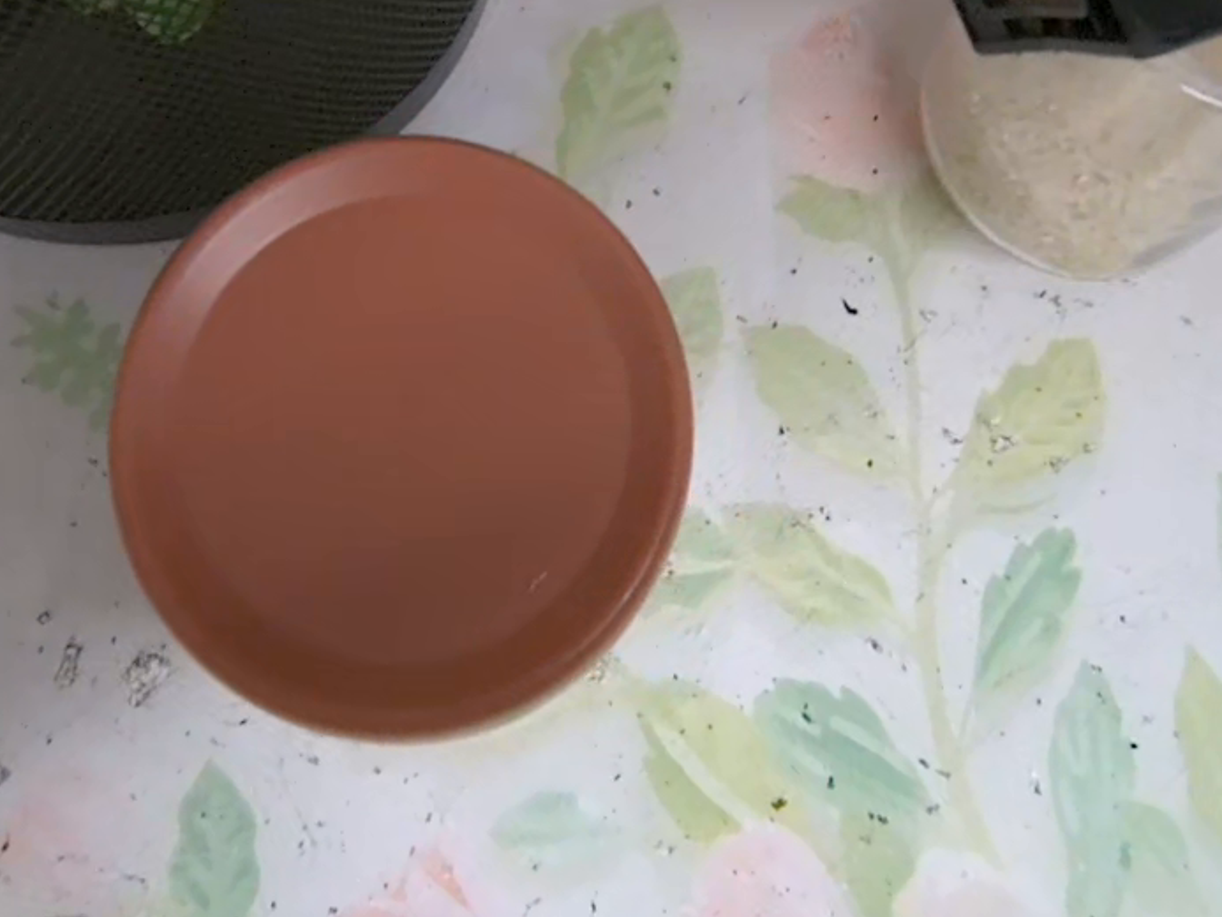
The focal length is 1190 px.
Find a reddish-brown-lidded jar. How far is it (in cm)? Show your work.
Pixel: (401, 432)
Edges: (128, 355), (679, 525)
Size in the image = √((679 - 128)² + (525 - 355)²) = 577 px
Actual size ≈ 7.9 cm
Depth = focal length · actual size / size in the image = 1190 · 7.9 / 577 = 16.3 cm
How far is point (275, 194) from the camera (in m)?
0.171
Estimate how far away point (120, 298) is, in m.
0.275
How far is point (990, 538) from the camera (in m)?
0.295
